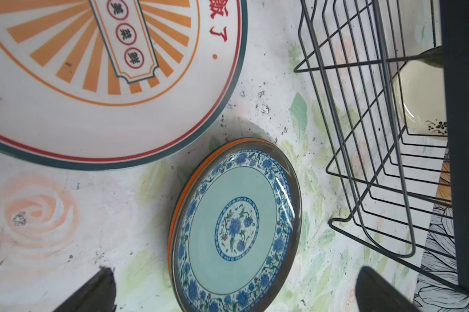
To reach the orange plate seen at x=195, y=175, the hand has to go left.
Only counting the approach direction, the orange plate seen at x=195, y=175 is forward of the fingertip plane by 9.3 cm.
